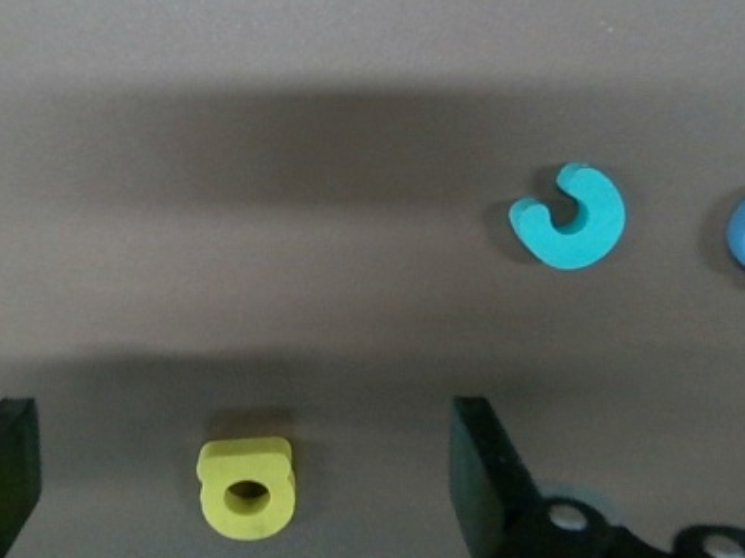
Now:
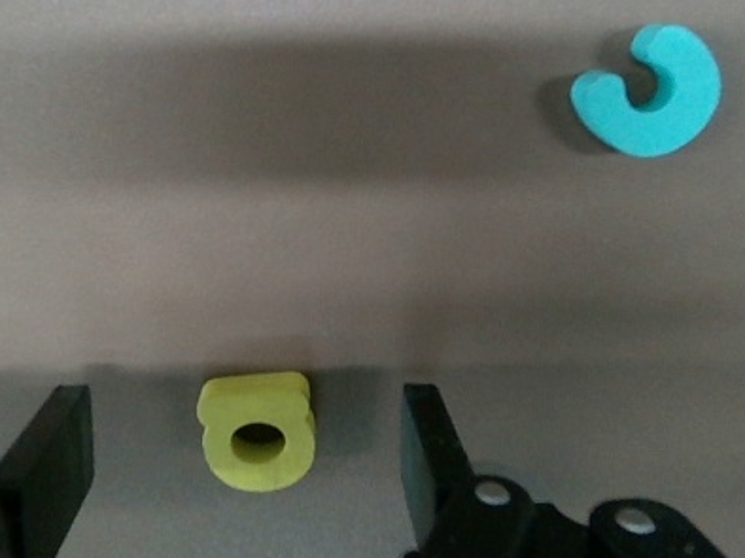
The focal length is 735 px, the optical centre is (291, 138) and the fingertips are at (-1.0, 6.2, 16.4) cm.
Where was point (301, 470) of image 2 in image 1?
[283, 521]
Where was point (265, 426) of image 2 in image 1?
[253, 484]
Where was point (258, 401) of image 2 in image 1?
[248, 462]
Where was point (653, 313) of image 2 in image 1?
[577, 392]
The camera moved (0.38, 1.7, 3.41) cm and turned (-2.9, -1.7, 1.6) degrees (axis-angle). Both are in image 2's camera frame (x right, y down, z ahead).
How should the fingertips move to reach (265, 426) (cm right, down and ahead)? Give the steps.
Same point in image 1: (253, 484)
Lens distortion: small
Without the rotation = (253, 484) rotated by (2.9, 1.7, -1.6) degrees = (284, 440)
Disparity in x = 284 - 265 = 19 px
Pixels from centre = 284 - 291 = -7 px
Depth = (focal length · move right - pixels from centre · move ahead) / disparity = (735 · 0.38 - (-7) · 3.41) / 19 = (279.3 - (-23.87)) / 19 = 303.17 / 19 = 16.0 cm
Right of the camera = (x - centre x) · depth / focal length = (265 - 291) · 16.0 / 735 = -0.6 cm
Down from the camera = (y - centre y) · depth / focal length = (426 - 138) · 16.0 / 735 = 6.3 cm
From the fingertips = (right, down, depth) - fingertips = (-0.6, 6.3, 16.0) - (-1.0, 6.2, 16.4) = (0.4, 0.1, -0.4) cm
Is that point where the fingertips would close? yes
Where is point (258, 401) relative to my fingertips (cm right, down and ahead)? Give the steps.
Same point in image 1: (248, 462)
Lens distortion: small
Without the rotation = (248, 462) rotated by (2.9, 1.7, -1.6) degrees = (279, 419)
Disparity in x = 279 - 258 = 21 px
Pixels from centre = 279 - 291 = -12 px
Depth = (focal length · move right - pixels from centre · move ahead) / disparity = (735 · 0.38 - (-12) · 3.41) / 21 = (279.3 - (-40.92)) / 21 = 320.22 / 21 = 15.2 cm
Right of the camera = (x - centre x) · depth / focal length = (258 - 291) · 15.2 / 735 = -0.7 cm
Down from the camera = (y - centre y) · depth / focal length = (401 - 138) · 15.2 / 735 = 5.4 cm
From the fingertips = (right, down, depth) - fingertips = (-0.7, 5.4, 15.2) - (-1.0, 6.2, 16.4) = (0.3, -0.8, -1.2) cm
Is that point where the fingertips would close? yes
